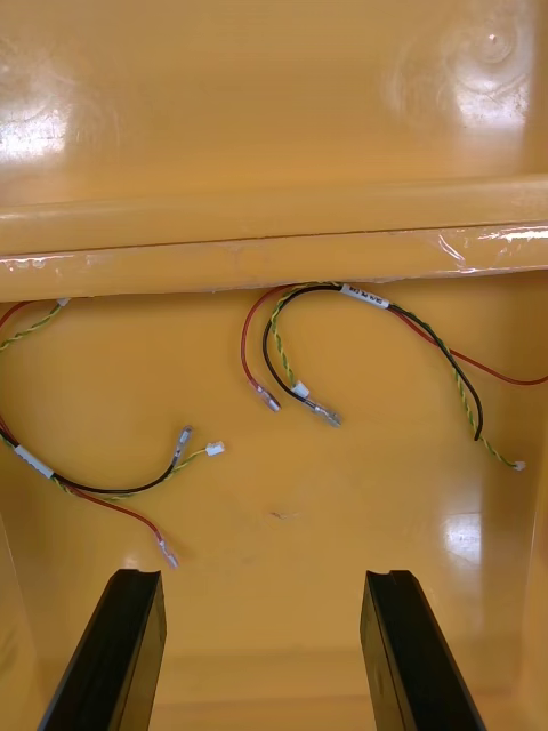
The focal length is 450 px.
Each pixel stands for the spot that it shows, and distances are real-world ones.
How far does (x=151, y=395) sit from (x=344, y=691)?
22.9 centimetres

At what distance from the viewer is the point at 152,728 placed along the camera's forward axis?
27.7cm

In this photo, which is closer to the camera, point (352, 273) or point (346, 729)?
point (352, 273)

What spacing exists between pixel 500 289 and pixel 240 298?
127mm

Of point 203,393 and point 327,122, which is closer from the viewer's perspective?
point 327,122

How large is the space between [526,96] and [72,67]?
19.8cm

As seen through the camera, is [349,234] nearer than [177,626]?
Yes

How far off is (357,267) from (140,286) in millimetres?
74

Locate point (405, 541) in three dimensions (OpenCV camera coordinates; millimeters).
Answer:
(81, 101, 256)

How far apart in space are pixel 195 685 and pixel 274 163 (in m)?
0.310

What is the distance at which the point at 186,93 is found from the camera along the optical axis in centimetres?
19.4

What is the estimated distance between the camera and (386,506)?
25.0 centimetres

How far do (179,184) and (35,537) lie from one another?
0.681 ft

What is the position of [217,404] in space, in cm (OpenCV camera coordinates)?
(-2.4, 2.1, 23.3)

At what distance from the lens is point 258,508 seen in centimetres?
24.9

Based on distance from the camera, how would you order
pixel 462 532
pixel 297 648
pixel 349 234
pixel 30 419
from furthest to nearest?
pixel 297 648, pixel 462 532, pixel 30 419, pixel 349 234

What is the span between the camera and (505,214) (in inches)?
5.83

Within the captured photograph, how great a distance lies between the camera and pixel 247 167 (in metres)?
0.202

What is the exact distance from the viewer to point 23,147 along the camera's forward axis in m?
0.199

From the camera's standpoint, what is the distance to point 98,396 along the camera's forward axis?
232mm

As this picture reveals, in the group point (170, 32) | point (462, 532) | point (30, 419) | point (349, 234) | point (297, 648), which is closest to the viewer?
point (349, 234)

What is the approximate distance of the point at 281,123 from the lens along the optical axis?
0.198 metres

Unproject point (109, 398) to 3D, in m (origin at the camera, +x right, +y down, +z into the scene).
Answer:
(-0.080, 0.017, 0.232)
